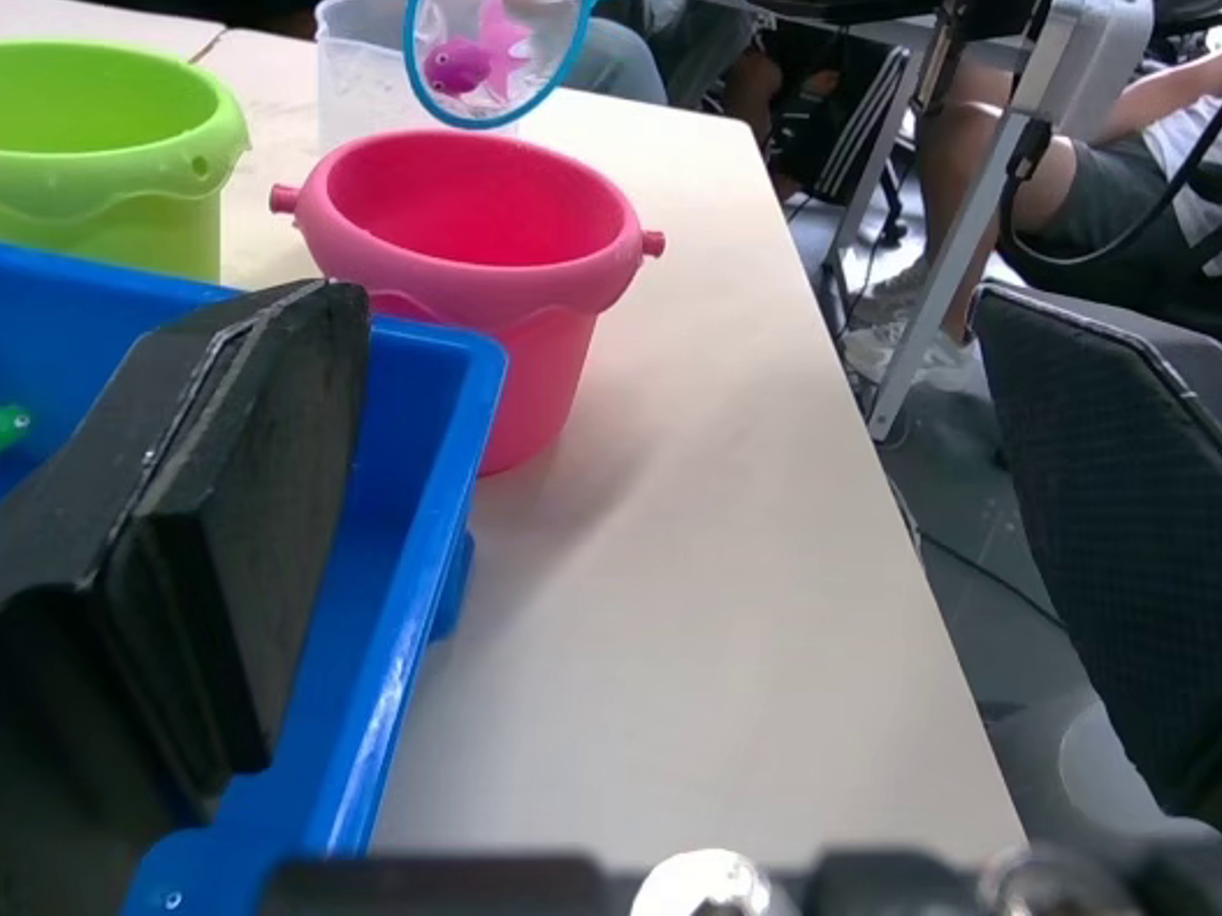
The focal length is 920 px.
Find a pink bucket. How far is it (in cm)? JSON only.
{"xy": [467, 230], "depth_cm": 33.2}
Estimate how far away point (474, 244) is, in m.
0.34
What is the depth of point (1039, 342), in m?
0.09
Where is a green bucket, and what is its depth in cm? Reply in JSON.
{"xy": [45, 163], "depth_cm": 26.2}
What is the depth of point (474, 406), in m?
0.22
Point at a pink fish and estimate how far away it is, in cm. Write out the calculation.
Location: (462, 63)
Edge pixels: (447, 95), (521, 25)
Apparent size = √((521 − 447)² + (95 − 25)²) = 102 px
Actual size ≈ 3.7 cm
Distance from the camera = focal length × actual size ÷ apparent size = 920 × 3.7 ÷ 102 = 33.4 cm
